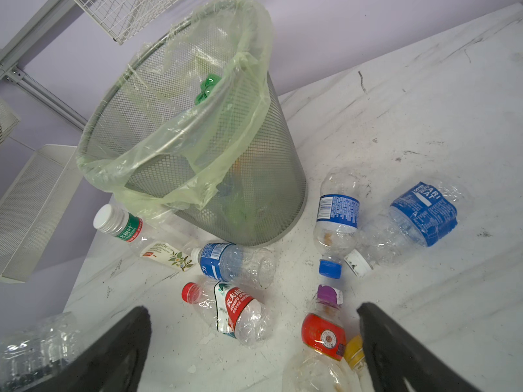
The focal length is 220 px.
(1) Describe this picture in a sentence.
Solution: Several empty plastic bottles lie on a white marbled surface around a lined metal mesh bin, with dark gripper fingers at the bottom edge.
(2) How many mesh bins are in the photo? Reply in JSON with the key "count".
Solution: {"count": 1}
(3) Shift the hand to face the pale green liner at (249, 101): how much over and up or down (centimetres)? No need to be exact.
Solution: right by 0 centimetres, up by 6 centimetres
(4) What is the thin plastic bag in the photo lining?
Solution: The bag is inside the mesh bin, folded over its rim.
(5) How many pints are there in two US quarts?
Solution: Four pints
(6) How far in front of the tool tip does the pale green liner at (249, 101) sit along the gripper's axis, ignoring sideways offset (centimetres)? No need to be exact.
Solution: 15 centimetres
